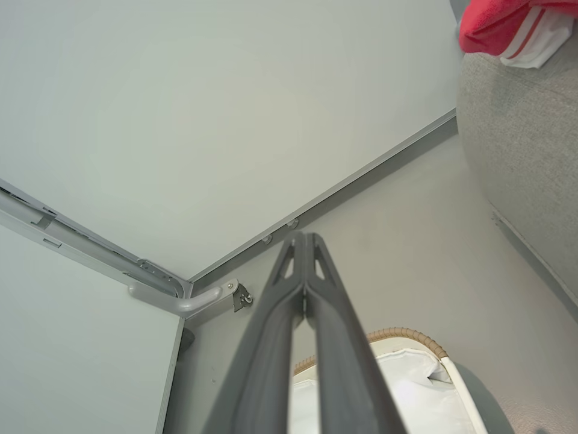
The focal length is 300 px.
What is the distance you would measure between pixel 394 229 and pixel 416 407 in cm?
32.9

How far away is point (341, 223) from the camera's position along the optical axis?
70.5cm

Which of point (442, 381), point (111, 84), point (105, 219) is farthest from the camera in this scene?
point (105, 219)

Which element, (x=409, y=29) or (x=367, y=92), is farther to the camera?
(x=367, y=92)

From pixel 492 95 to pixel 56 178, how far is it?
78.5 cm

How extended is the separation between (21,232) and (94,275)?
163 millimetres

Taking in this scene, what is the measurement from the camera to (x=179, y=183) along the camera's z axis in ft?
2.174

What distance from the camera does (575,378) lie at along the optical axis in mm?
309

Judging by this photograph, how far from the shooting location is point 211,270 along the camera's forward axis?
86.1cm

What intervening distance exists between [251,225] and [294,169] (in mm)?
196

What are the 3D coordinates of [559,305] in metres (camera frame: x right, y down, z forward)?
(0.344, 0.113, 0.356)

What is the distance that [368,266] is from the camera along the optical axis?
588mm

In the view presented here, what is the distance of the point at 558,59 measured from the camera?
0.201 m

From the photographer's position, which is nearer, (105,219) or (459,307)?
(459,307)

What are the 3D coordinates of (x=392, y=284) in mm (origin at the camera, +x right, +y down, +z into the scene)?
(189, 122, 532)

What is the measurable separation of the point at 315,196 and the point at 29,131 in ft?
1.964

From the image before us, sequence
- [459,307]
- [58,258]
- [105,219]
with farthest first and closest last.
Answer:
1. [105,219]
2. [58,258]
3. [459,307]

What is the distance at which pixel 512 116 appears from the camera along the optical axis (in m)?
0.240

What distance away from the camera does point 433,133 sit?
26.63 inches

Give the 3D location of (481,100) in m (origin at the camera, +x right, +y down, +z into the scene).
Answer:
(0.188, -0.113, 0.278)

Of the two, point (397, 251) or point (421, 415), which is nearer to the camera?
point (421, 415)

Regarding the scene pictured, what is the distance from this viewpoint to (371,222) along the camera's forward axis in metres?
0.649

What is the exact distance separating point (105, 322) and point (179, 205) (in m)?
0.295
